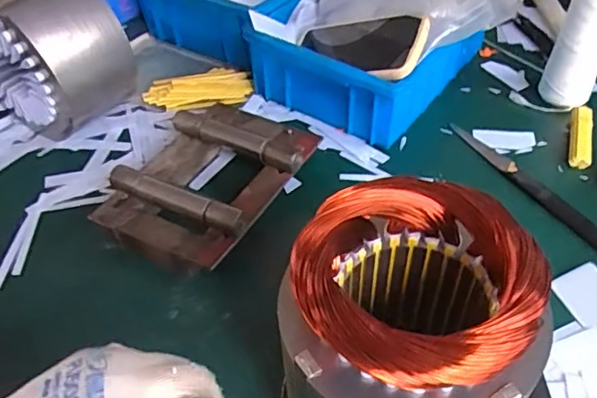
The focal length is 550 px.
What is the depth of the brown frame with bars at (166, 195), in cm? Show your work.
Edge pixels: (258, 116), (143, 256)
Physical span: about 17.4 cm
Apparent span = sqrt((258 - 143)^2 + (256 - 116)^2) = 181 px
Distance from the camera = focal length * physical span / apparent span = 550 * 17.4 / 181 = 52.9 cm
